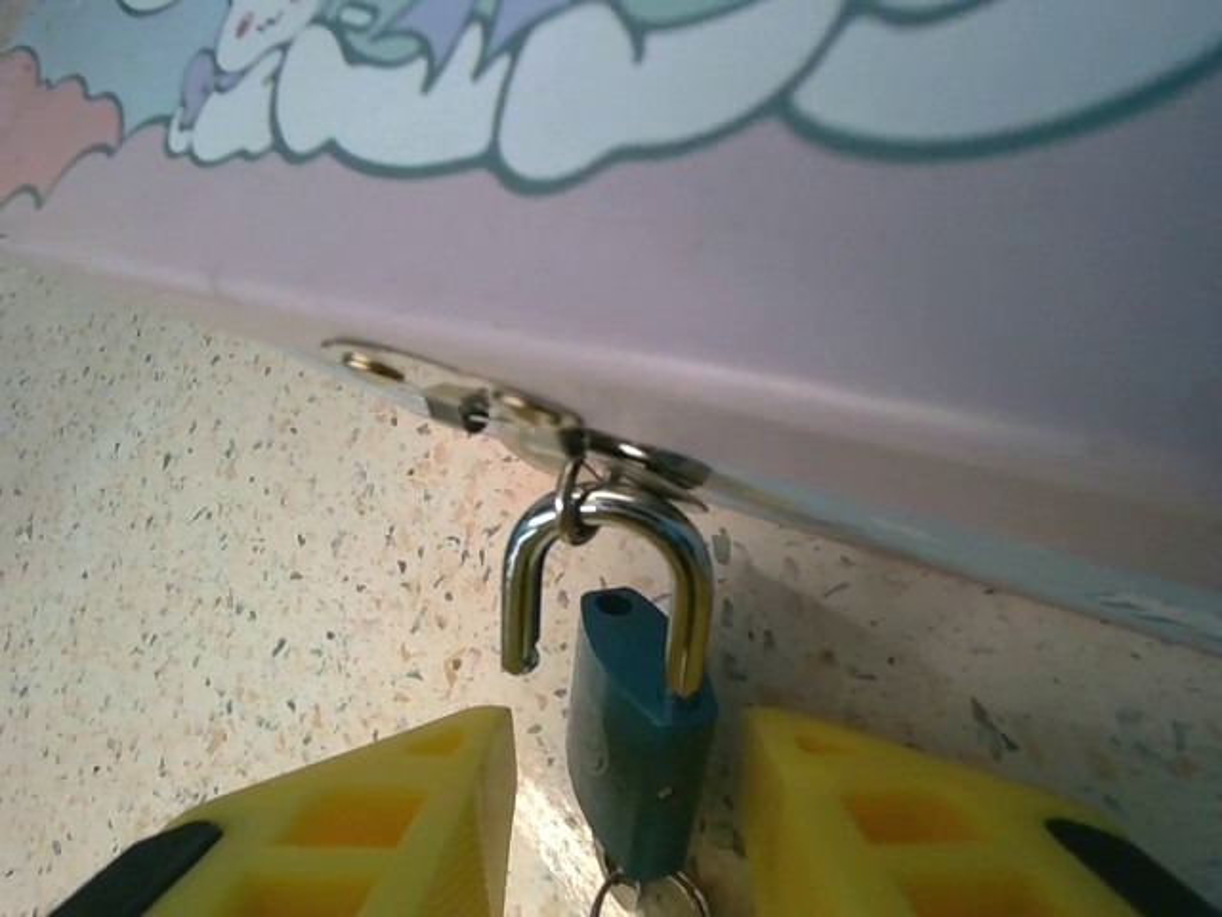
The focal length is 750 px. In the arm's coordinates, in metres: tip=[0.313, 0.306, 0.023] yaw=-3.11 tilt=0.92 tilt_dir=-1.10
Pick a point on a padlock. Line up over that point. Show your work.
Padlock: at (640, 734)
Where the gripper would land: (625, 743)
Error right in the picture: about 0.009 m
Error up in the picture: about 0.001 m
Picture right, in the arm's axes = (cos(yaw), sin(yaw)) = (cos(-3.11), sin(-3.11)) = (-1.000, -0.032)
Picture up, in the arm's axes = (-sin(yaw), cos(yaw)) = (0.032, -1.000)
Move = error right * picture right + error up * picture up = 0.009 * (-1.000, -0.032) + 0.001 * (0.032, -1.000) = (-0.009, -0.001) m
New position = tip + move = (0.313, 0.306) + (-0.009, -0.001) = (0.304, 0.305) m
Length of the move = sqrt((-0.009)^2 + (-0.001)^2) = 0.009 m
Lined up already (within 0.02 m)? 0.009 < 0.02, so yes
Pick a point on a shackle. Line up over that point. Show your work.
Shackle: at (608, 554)
Where the gripper would land: (625, 743)
Error right in the picture: about -0.009 m
Error up in the picture: about 0.028 m
Picture right, in the arm's axes = (cos(yaw), sin(yaw)) = (cos(-3.11), sin(-3.11)) = (-1.000, -0.032)
Picture up, in the arm's axes = (-sin(yaw), cos(yaw)) = (0.032, -1.000)
Move = error right * picture right + error up * picture up = -0.009 * (-1.000, -0.032) + 0.028 * (0.032, -1.000) = (0.010, -0.028) m
New position = tip + move = (0.313, 0.306) + (0.010, -0.028) = (0.323, 0.278) m
Length of the move = sqrt(0.010^2 + (-0.028)^2) = 0.030 m
Lined up already (within 0.02 m)? 0.030 >= 0.02, so no
